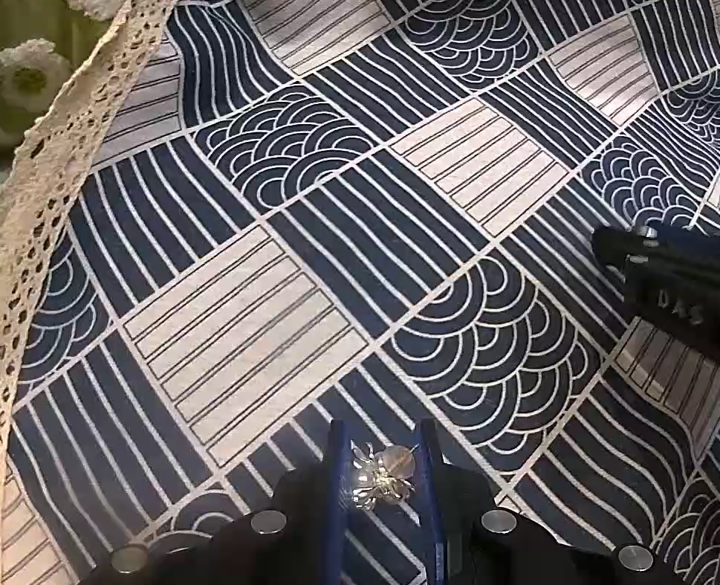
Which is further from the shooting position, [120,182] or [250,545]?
[120,182]

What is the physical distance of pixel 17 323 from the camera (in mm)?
151

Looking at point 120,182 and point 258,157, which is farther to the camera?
point 258,157

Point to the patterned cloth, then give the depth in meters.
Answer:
(299,161), 0.213 meters

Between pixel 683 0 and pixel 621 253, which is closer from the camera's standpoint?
pixel 621 253

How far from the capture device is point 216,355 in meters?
0.165

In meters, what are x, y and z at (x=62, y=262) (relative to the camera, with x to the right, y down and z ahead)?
(-0.130, -0.015, 0.169)

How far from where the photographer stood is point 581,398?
0.552 feet

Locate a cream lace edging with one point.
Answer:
[76,123]

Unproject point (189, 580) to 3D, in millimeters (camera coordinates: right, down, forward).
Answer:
(-28, 46, 60)

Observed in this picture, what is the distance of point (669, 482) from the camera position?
0.499 ft

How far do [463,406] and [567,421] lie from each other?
4.5cm

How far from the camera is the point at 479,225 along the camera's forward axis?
0.667 feet

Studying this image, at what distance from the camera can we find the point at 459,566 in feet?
0.213

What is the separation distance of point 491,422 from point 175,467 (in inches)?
4.61

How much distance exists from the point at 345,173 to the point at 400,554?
16.4cm

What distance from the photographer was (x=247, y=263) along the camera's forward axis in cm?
18.4

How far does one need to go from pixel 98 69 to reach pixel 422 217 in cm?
16.2

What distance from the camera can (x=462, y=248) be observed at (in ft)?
0.643
